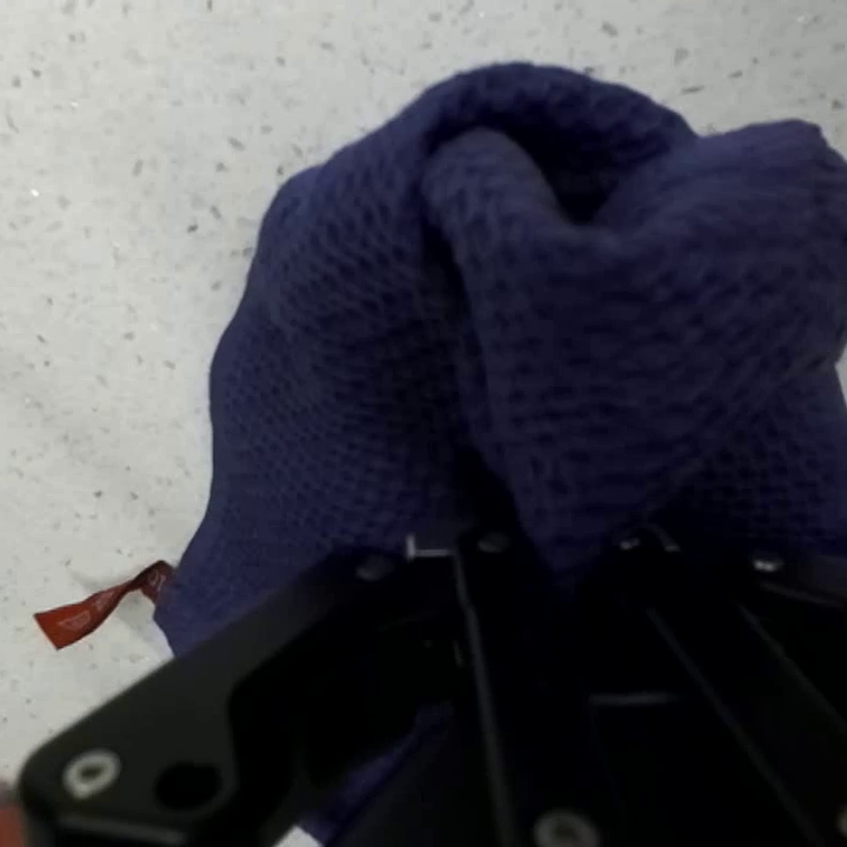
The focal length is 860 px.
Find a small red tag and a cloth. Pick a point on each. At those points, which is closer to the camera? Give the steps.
Small red tag: at (77, 619), depth ≈ 25.0 cm
Cloth: at (558, 295), depth ≈ 10.8 cm
Comparison: 10.8 < 25.0
Answer: cloth
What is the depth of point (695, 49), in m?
0.15
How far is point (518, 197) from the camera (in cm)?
11.3
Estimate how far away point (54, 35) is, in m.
0.18
